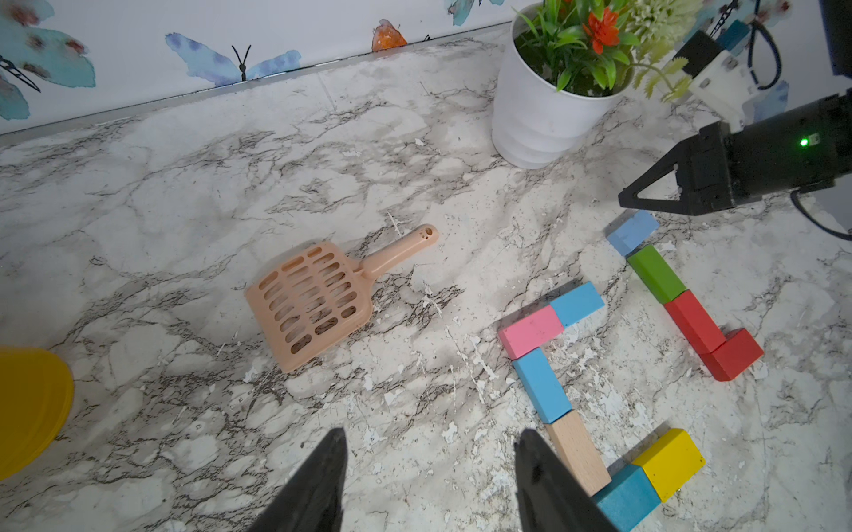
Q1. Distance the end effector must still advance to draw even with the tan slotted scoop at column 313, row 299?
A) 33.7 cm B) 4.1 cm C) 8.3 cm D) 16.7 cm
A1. D) 16.7 cm

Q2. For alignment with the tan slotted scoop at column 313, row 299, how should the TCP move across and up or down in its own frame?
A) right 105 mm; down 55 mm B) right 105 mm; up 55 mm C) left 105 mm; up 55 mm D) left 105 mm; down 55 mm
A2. D) left 105 mm; down 55 mm

